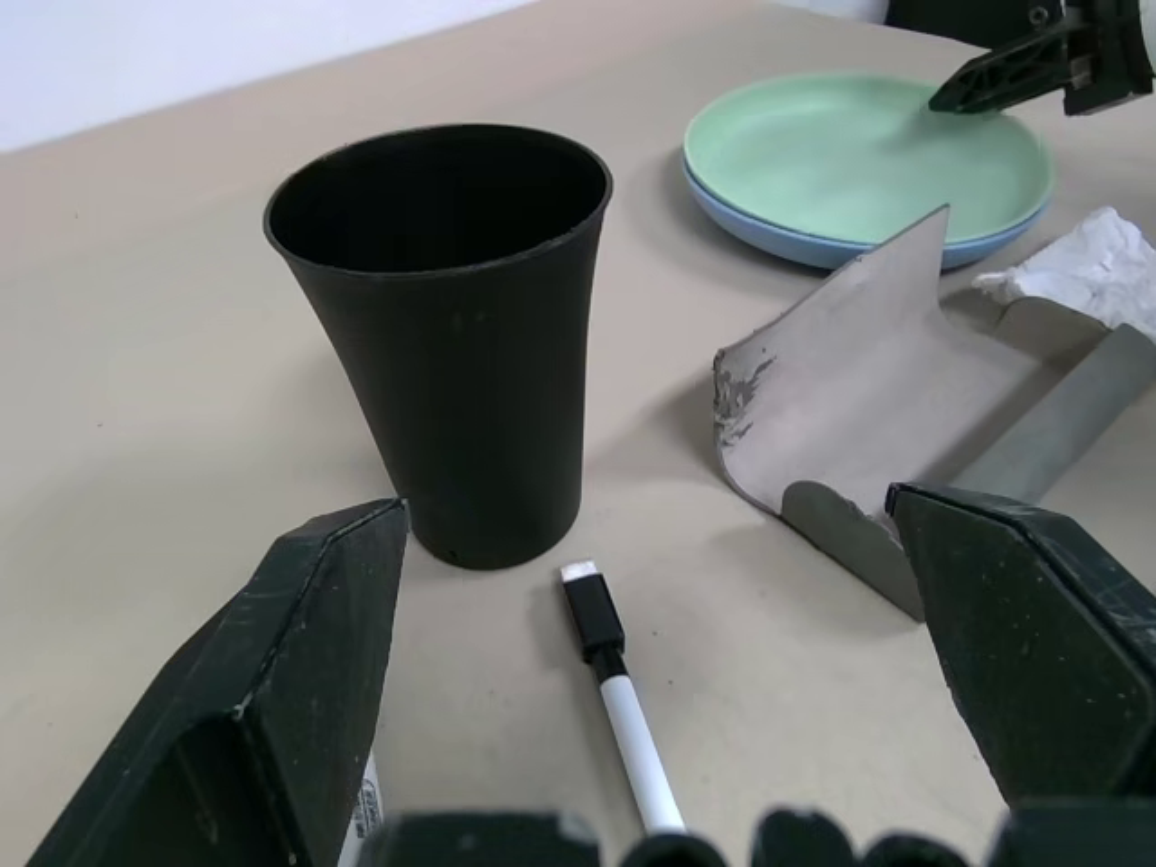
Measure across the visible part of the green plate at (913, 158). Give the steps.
Real size ~ 18.3 cm
Endpoints: (687, 158), (1050, 158)
Apparent size = 1050 - 687 = 363 px
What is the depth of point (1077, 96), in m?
0.35
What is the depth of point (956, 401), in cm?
27.2
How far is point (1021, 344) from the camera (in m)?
0.29
